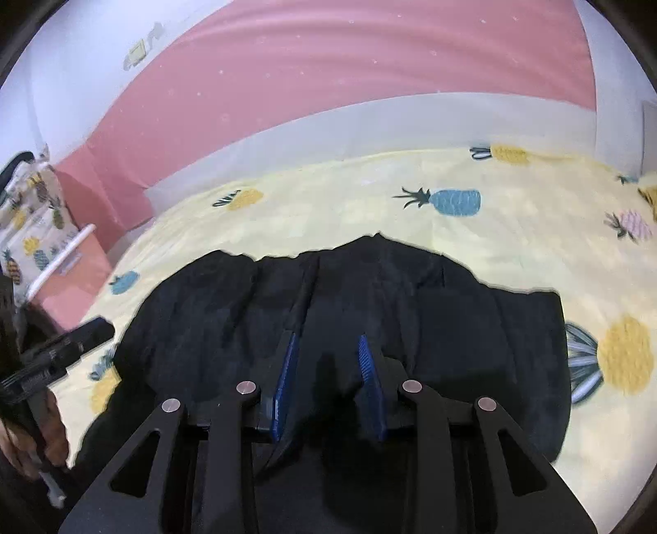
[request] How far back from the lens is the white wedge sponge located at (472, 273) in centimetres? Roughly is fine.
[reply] This image doesn't seem to have a white wedge sponge in it.
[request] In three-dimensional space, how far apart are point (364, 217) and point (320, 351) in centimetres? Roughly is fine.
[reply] About 34 cm.
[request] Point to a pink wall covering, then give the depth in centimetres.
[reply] (329, 74), 49 cm
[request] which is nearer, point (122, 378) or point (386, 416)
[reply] That's point (386, 416).
